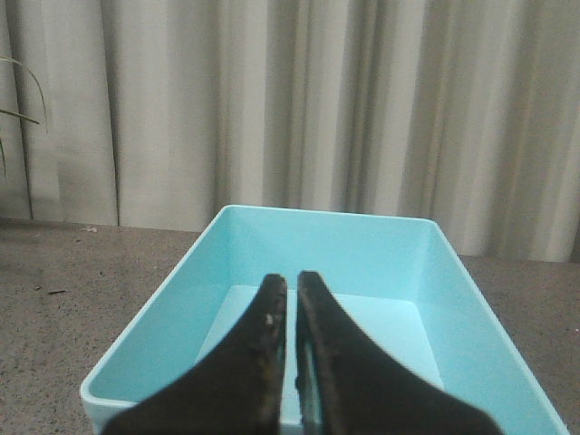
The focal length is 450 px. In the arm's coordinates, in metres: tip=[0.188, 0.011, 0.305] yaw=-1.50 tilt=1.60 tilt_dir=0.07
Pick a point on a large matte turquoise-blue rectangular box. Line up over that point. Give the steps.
Large matte turquoise-blue rectangular box: pixel (393, 271)
Going straight down, the gripper lands: below the image
Offset right in the image: about 0.147 m
Offset up in the image: about 0.364 m
Image right, in the arm's axes = (cos(yaw), sin(yaw)) = (cos(-1.50), sin(-1.50)) = (0.071, -0.997)
Image up, in the arm's axes = (-sin(yaw), cos(yaw)) = (0.997, 0.071)
Move = offset right * image right + offset up * image up = 0.147 * (0.071, -0.997) + 0.364 * (0.997, 0.071) = (0.373, -0.121) m
Target = tip + move = (0.188, 0.011) + (0.373, -0.121) = (0.561, -0.110) m
Length of the move = sqrt(0.373^2 + (-0.121)^2) = 0.392 m
Already lined up (within 0.02 m)? 0.392 >= 0.02, so no
